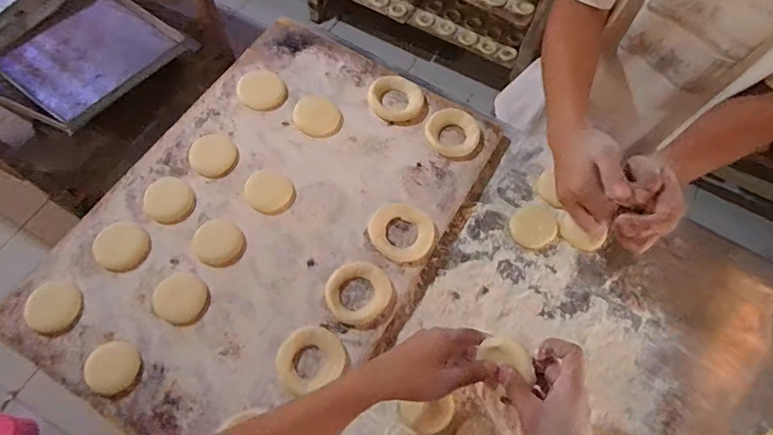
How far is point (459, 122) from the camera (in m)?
0.70
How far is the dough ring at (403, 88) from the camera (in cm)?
73.5
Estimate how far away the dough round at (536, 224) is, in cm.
68.6
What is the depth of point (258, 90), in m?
0.73
